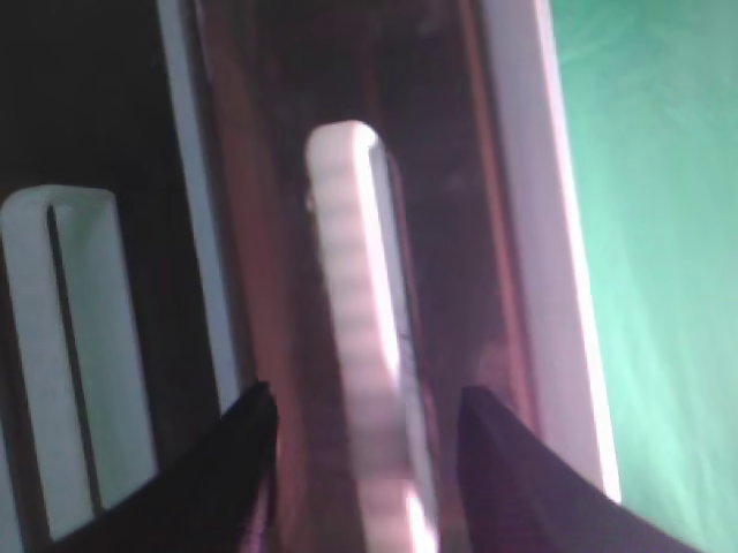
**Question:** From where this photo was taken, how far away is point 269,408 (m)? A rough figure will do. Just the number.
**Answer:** 0.10

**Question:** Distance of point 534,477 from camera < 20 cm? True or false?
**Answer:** true

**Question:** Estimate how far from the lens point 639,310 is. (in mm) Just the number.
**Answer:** 342

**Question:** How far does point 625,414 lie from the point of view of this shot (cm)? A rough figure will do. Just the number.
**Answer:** 35

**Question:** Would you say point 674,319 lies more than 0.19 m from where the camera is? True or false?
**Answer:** true

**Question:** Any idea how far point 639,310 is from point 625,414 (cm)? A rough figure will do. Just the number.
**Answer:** 7

